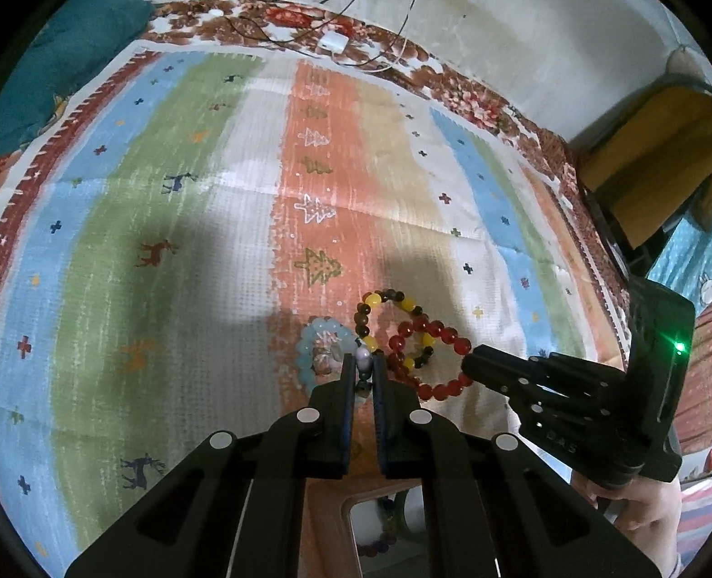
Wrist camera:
Question: How far into the scene is the spot at pixel <209, 94>, counting from the camera?
Answer: about 28.3 cm

Question: How far into the scene is the spot at pixel <202, 345>, counting from the camera?
Answer: about 17.1 cm

Question: How far into the scene is the spot at pixel <461, 242>, counting from the camera?
Answer: about 34.4 cm

Question: How far into the scene is the spot at pixel <165, 462>, counting from the camera?
Answer: about 12.0 cm

Question: How far into the scene is the spot at pixel <314, 137>, counting from the camera?
Answer: about 32.2 cm

